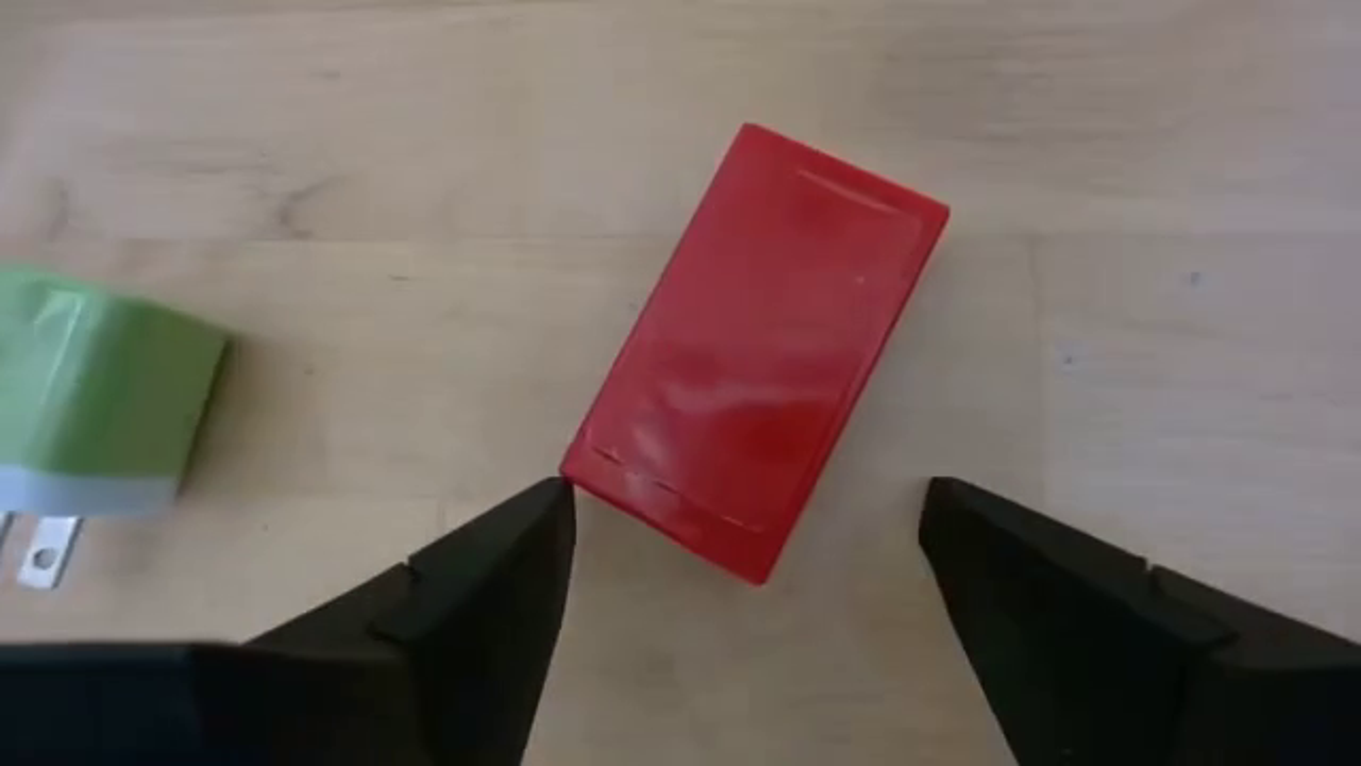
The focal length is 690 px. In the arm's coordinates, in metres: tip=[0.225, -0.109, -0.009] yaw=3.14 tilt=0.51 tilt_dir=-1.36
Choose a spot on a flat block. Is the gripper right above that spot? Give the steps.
Flat block: at (758, 347)
Going straight down, the gripper lands at: (749, 505)
Gap right in the picture ~ 0.002 m
Gap up in the picture ~ 0.021 m
Picture right, in the arm's axes = (cos(yaw), sin(yaw)) = (cos(3.14), sin(3.14)) = (-1.000, 0.002)
Picture up, in the arm's axes = (-sin(yaw), cos(yaw)) = (-0.002, -1.000)
Move = gap right * picture right + gap up * picture up = 0.002 * (-1.000, 0.002) + 0.021 * (-0.002, -1.000) = (-0.002, -0.021) m
Target = tip + move = (0.225, -0.109) + (-0.002, -0.021) = (0.223, -0.130) m
Distance to move = sqrt((-0.002)**2 + (-0.021)**2) = 0.021 m
Lined up (within 0.02 m)? 0.021 >= 0.02, so no
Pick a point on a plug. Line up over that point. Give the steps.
Plug: at (96, 409)
Going straight down, the gripper lands at: (749, 505)
Gap right in the picture ~ -0.094 m
Gap up in the picture ~ 0.014 m
Picture right, in the arm's axes = (cos(yaw), sin(yaw)) = (cos(3.14), sin(3.14)) = (-1.000, 0.002)
Picture up, in the arm's axes = (-sin(yaw), cos(yaw)) = (-0.002, -1.000)
Move = gap right * picture right + gap up * picture up = -0.094 * (-1.000, 0.002) + 0.014 * (-0.002, -1.000) = (0.094, -0.014) m
Target = tip + move = (0.225, -0.109) + (0.094, -0.014) = (0.319, -0.123) m
Distance to move = sqrt(0.094**2 + (-0.014)**2) = 0.095 m
Lined up before the move (within 0.02 m)? 0.095 >= 0.02, so no
